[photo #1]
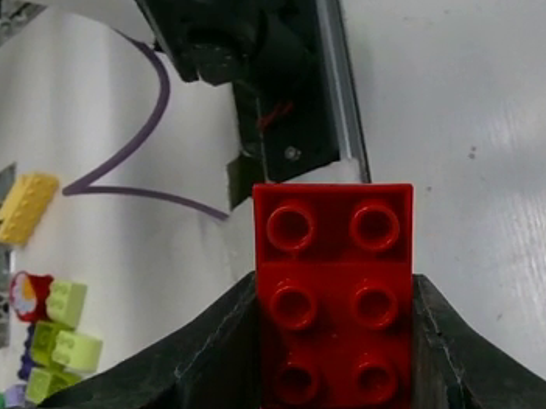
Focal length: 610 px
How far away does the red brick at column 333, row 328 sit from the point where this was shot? Roughly 0.123 m
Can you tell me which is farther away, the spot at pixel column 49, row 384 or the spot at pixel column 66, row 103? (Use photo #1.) The spot at pixel column 66, row 103
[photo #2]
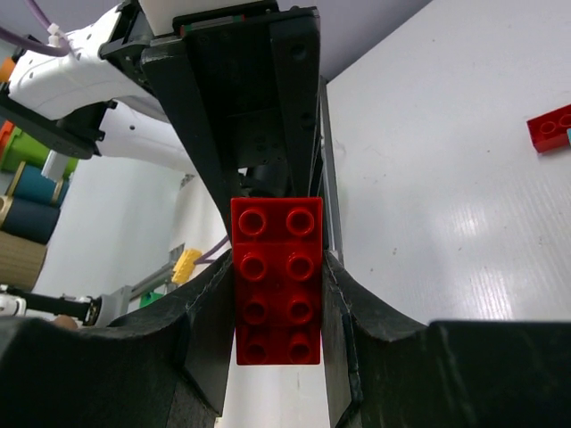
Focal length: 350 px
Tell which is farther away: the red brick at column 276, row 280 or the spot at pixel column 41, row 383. The red brick at column 276, row 280
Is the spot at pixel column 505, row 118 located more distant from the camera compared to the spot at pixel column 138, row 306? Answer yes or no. No
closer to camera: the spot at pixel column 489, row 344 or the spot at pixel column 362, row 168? The spot at pixel column 489, row 344
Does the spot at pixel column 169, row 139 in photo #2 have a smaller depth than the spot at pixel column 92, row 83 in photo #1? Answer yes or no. Yes
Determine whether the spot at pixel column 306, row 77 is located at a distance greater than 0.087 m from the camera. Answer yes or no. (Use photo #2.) Yes
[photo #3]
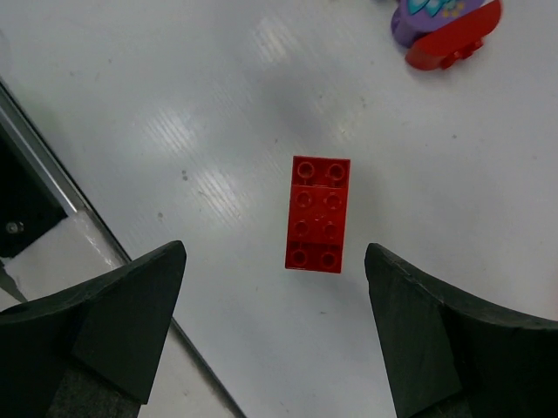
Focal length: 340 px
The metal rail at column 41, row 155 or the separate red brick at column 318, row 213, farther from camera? The metal rail
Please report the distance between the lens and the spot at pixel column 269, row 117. Roughly 0.280 m
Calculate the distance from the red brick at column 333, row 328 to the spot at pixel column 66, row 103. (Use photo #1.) Roughly 0.744 m
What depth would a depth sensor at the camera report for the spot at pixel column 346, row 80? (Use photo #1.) Roughly 0.503 m
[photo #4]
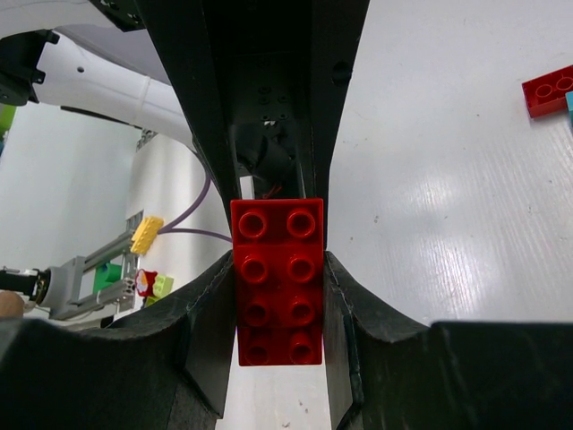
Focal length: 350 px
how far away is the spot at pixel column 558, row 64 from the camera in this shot Roughly 0.346 m
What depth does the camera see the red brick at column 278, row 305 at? Roughly 0.125 m
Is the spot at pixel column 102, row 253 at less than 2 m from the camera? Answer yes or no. Yes
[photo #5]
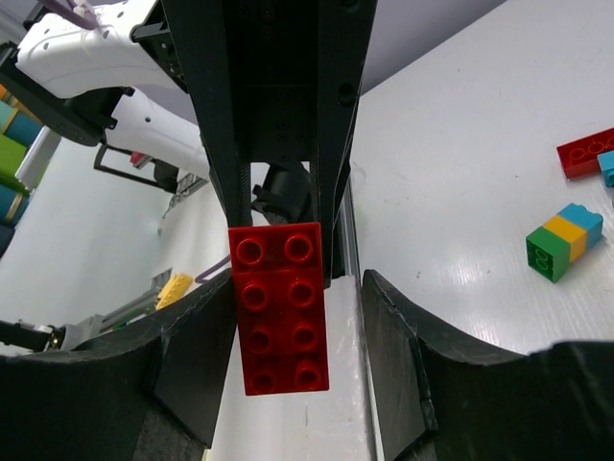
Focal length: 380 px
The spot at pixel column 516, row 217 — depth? Roughly 0.414 m
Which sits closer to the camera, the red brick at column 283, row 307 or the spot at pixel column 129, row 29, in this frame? The red brick at column 283, row 307
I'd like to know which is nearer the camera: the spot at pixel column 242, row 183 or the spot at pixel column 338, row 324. The spot at pixel column 242, row 183
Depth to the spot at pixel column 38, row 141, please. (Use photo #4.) Roughly 2.104 m
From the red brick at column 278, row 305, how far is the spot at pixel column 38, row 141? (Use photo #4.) Roughly 2.547 m
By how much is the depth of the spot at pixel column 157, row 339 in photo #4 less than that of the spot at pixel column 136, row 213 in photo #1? 0.607 m
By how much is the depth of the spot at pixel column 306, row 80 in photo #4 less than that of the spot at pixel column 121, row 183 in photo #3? 0.157 m
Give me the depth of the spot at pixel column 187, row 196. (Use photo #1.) Roughly 0.613 m
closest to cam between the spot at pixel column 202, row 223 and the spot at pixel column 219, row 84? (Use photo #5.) The spot at pixel column 219, row 84
